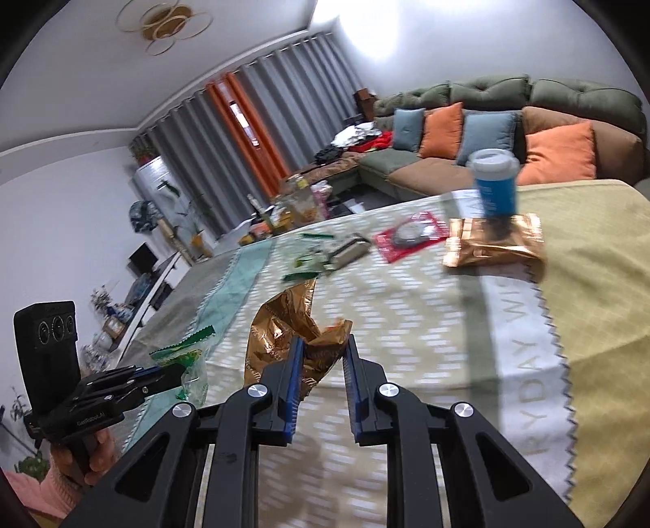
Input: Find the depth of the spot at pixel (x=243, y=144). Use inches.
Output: Its depth is about 122.0 in.
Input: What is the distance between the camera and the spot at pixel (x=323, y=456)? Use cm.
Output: Around 13.6 cm.
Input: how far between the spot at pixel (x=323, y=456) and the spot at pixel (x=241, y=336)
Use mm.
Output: Estimated: 181 mm.
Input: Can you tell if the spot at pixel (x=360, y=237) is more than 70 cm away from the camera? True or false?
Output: False
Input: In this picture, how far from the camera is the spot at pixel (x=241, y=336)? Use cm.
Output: Roughly 28.0 cm from the viewpoint.
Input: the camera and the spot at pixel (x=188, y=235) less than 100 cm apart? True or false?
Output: False
